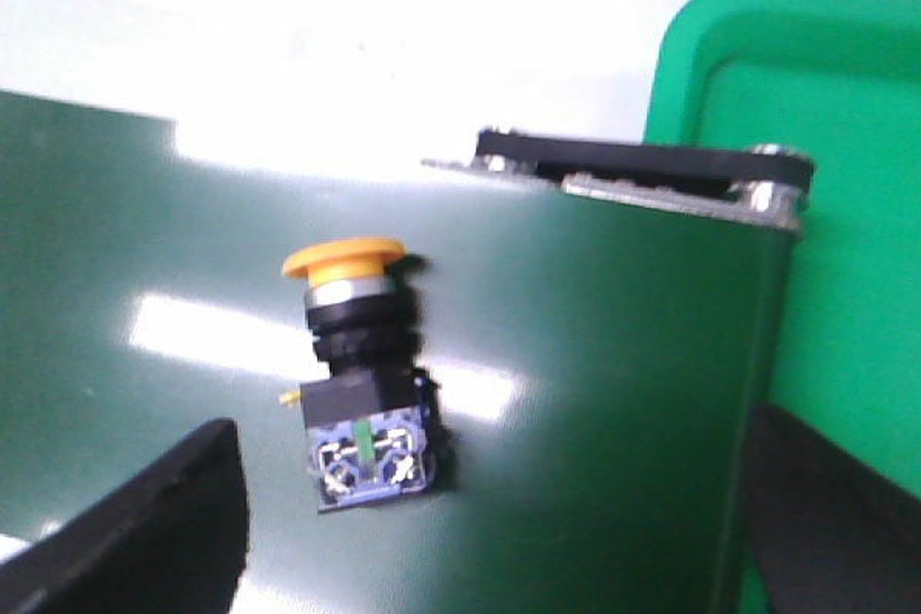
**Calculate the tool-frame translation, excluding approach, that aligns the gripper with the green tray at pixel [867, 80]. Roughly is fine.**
Move the gripper 15 cm right and 3 cm up.

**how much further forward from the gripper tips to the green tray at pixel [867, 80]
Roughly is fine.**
It's 22 cm.

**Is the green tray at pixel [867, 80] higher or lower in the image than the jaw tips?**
The green tray at pixel [867, 80] is higher in the image.

